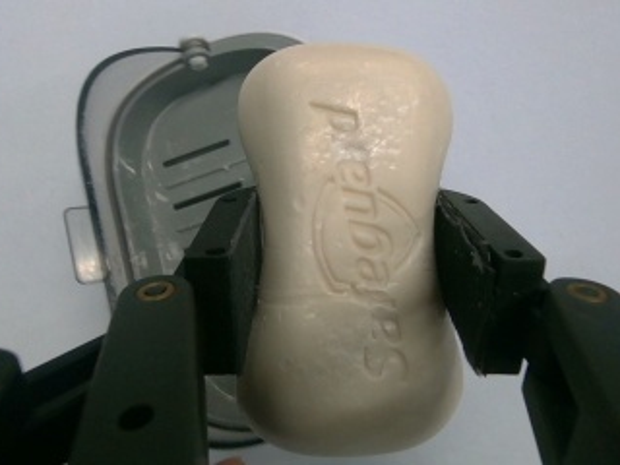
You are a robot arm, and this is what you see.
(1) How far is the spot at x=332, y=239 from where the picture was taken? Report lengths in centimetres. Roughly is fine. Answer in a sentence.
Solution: The distance between the lens and the spot at x=332, y=239 is 8 cm.
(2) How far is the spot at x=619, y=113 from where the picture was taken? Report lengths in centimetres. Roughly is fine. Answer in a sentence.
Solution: The distance between the lens and the spot at x=619, y=113 is 21 cm.
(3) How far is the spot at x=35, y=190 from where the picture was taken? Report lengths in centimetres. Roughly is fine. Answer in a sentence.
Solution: The distance between the lens and the spot at x=35, y=190 is 17 cm.
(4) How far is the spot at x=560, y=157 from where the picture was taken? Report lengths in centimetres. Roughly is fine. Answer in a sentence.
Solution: The distance between the lens and the spot at x=560, y=157 is 20 cm.
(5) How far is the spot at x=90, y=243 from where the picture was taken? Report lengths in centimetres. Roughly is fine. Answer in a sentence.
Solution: The distance between the lens and the spot at x=90, y=243 is 16 cm.
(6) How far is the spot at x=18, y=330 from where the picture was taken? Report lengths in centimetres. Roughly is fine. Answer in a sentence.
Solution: The distance between the lens and the spot at x=18, y=330 is 16 cm.
